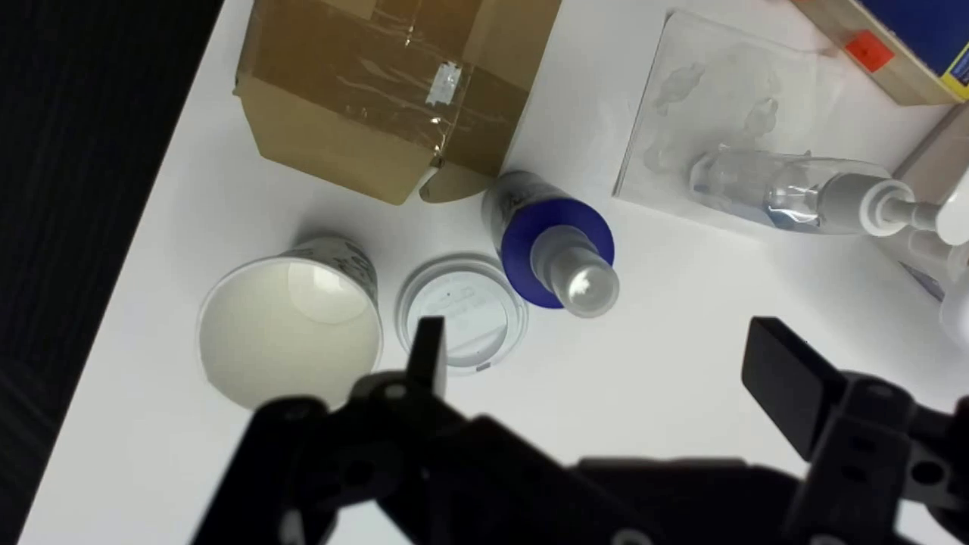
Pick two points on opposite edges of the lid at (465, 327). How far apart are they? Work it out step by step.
True size ≈ 8.5 cm
Edge pixels: (424, 265), (491, 366)
Size in pixels = √((491 - 424)² + (366 - 265)²) = 121 px
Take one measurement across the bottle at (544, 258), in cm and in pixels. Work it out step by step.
True size ≈ 5.0 cm
Edge pixels: (522, 296), (578, 200)
Size in pixels = √((578 - 522)² + (296 - 200)²) = 111 px
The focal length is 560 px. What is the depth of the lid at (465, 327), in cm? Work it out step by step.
Distance from the camera = focal length · true size / size in pixels = 560 · 8.5 / 121 = 39.3 cm
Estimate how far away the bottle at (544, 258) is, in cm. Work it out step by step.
Distance from the camera = focal length · true size / size in pixels = 560 · 5.0 / 111 = 25.2 cm
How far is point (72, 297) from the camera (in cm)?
114.8
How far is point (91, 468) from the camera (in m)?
0.398
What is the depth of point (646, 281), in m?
0.400
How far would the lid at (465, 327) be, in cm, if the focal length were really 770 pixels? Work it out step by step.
Distance from the camera = focal length · true size / size in pixels = 770 · 8.5 / 121 = 54.1 cm
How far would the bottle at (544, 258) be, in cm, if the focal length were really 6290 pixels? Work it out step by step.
Distance from the camera = focal length · true size / size in pixels = 6290 · 5.0 / 111 = 283.3 cm
